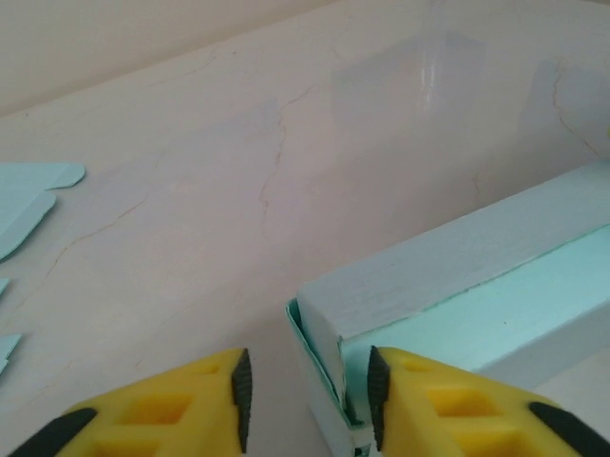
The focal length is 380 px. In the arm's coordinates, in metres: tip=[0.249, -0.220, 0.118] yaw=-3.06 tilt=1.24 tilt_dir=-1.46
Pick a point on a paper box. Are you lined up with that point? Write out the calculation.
Paper box: at (497, 294)
Going straight down, the gripper lands at: (318, 401)
Gap right in the picture: about 0.054 m
Gap up in the picture: about 0.021 m
Picture right, in the arm's axes = (cos(yaw), sin(yaw)) = (cos(-3.06), sin(-3.06)) = (-0.997, -0.082)
Picture up, in the arm's axes = (-sin(yaw), cos(yaw)) = (0.082, -0.997)
Move = gap right * picture right + gap up * picture up = 0.054 * (-0.997, -0.082) + 0.021 * (0.082, -0.997) = (-0.052, -0.025) m
New position = tip + move = (0.249, -0.220) + (-0.052, -0.025) = (0.197, -0.245) m
Length of the move = sqrt((-0.052)^2 + (-0.025)^2) = 0.058 m
Lined up (within 0.02 m)? 0.058 >= 0.02, so no
